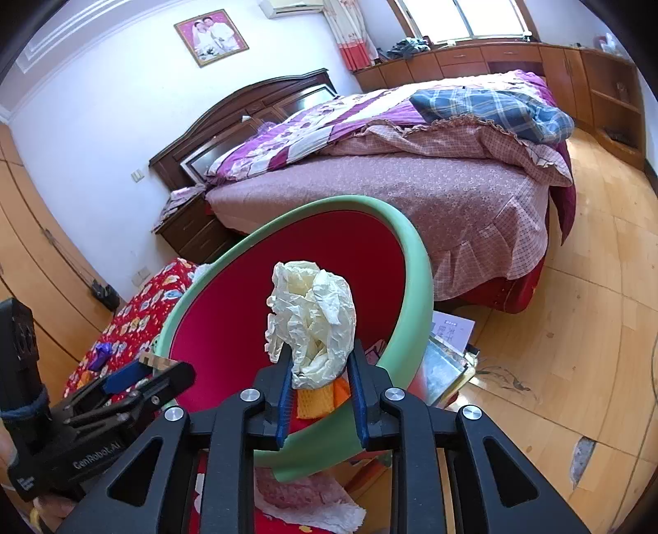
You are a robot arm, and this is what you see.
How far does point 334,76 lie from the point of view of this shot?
2.251 m
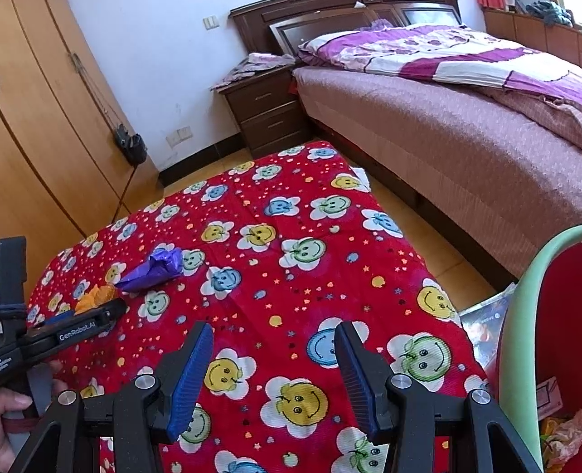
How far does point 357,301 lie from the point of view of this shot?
0.173 m
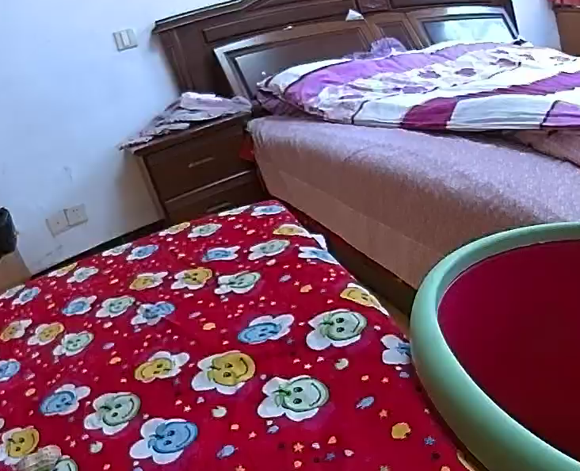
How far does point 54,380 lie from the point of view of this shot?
0.322 m
